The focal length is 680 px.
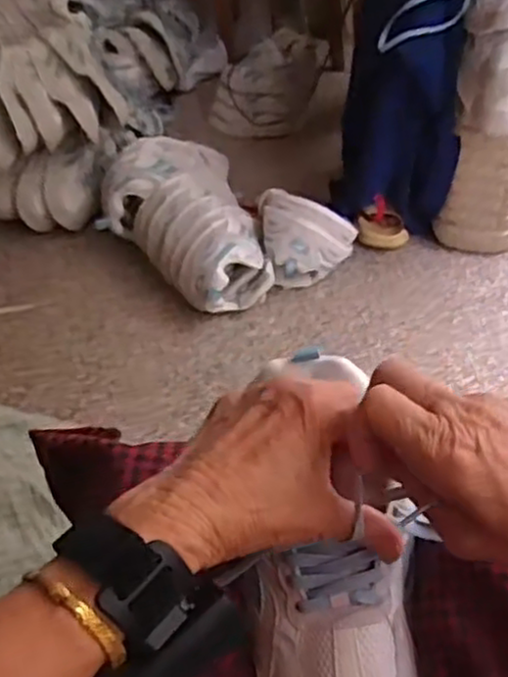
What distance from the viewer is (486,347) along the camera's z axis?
111.9 cm

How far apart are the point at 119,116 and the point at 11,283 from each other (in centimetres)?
36.5

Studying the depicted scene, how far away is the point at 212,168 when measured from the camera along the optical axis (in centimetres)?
145.4

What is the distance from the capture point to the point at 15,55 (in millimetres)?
1373

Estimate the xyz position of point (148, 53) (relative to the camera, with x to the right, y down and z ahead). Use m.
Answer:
(-0.198, -0.582, 1.725)

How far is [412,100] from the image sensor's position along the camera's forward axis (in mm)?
1152

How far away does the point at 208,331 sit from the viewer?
1.244 m

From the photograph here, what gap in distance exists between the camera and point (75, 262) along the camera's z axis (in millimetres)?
1441

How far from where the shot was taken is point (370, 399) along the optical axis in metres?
0.305

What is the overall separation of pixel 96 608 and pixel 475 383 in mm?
887

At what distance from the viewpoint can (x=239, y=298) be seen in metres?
1.252

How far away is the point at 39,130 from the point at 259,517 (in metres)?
1.177

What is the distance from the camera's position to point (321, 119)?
5.269 feet

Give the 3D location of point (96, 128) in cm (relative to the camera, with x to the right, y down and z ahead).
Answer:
(-25.8, -34.7, 141.6)

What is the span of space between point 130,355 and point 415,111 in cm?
60.9

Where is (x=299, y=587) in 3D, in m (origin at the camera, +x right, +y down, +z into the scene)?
(0.024, 0.141, 0.370)

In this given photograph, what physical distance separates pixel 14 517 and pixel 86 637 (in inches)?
22.12

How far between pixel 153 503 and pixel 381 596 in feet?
0.488
